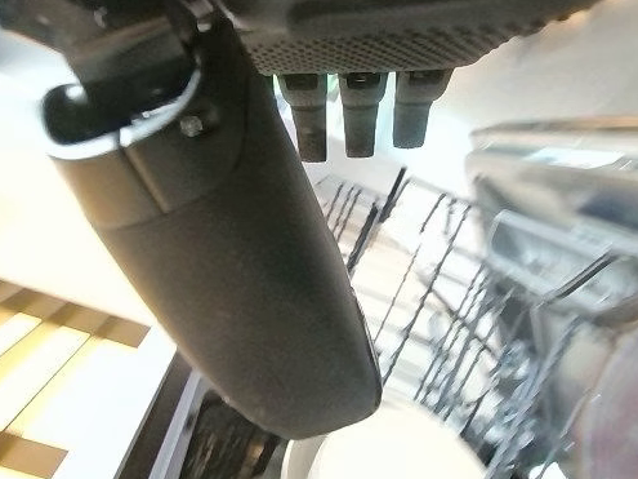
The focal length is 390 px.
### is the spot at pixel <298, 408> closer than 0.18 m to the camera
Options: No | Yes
Yes

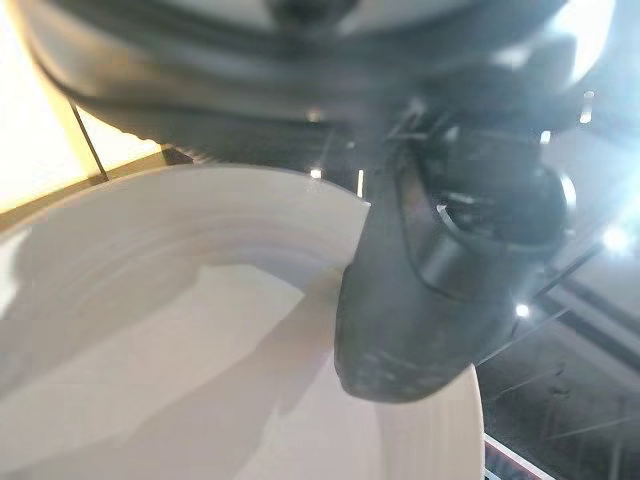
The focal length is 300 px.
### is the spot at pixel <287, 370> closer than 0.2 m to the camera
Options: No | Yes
Yes

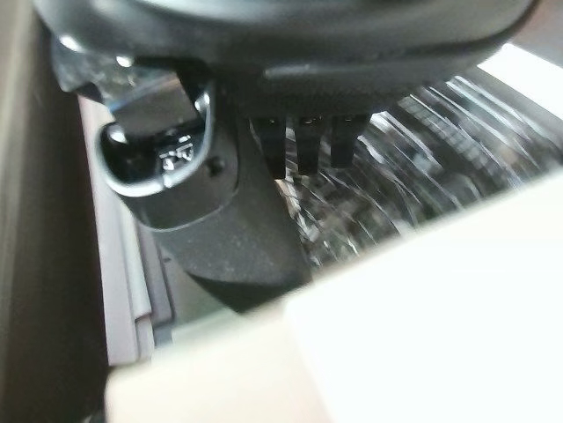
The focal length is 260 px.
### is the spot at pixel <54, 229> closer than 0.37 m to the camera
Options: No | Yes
Yes

